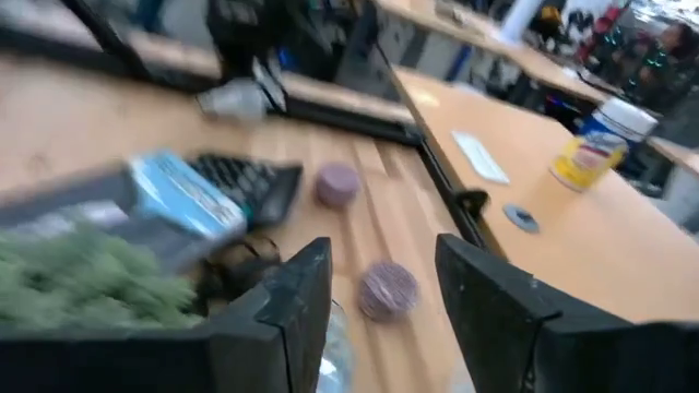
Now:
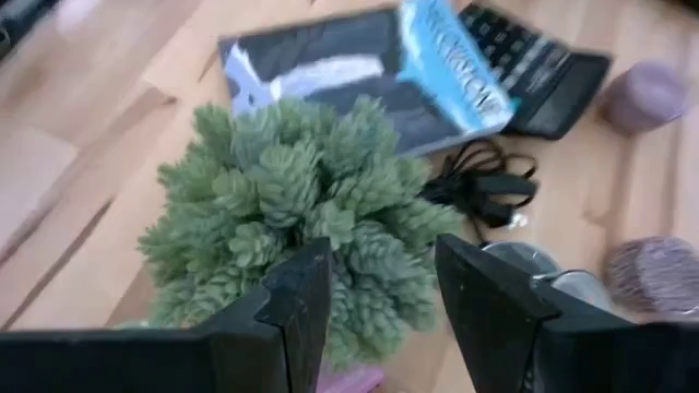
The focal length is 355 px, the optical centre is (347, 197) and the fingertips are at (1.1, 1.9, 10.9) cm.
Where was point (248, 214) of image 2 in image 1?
out of view
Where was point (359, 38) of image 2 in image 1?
[93, 195]
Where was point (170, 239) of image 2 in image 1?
out of view
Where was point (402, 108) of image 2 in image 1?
[151, 235]
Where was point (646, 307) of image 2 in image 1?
[386, 311]
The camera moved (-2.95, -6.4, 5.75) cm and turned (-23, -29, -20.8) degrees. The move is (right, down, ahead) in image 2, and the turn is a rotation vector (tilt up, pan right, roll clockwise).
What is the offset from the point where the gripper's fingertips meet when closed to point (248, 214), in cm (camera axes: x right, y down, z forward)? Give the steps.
In image 1: out of view, so can't triangulate
Depth by eye ≈ 15.6 cm
Right of the camera = (x - centre x) × depth / focal length = (248 - 347) × 15.6 / 355 = -4.4 cm
Down from the camera = (y - centre y) × depth / focal length = (214 - 197) × 15.6 / 355 = 0.7 cm
From the fingertips = (right, down, depth) - fingertips = (-4.4, 0.7, 15.6) - (1.1, 1.9, 10.9) = (-5.5, -1.2, 4.7) cm
Would closing now pinch that exact spot? no
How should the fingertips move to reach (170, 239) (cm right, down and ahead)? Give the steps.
In image 1: out of view, so can't triangulate
Depth by eye ≈ 15.8 cm
Right of the camera = (x - centre x) × depth / focal length = (170 - 347) × 15.8 / 355 = -7.9 cm
Down from the camera = (y - centre y) × depth / focal length = (239 - 197) × 15.8 / 355 = 1.9 cm
From the fingertips = (right, down, depth) - fingertips = (-7.9, 1.9, 15.8) - (1.1, 1.9, 10.9) = (-9.0, 0.0, 4.9) cm
Would closing now pinch that exact spot? no
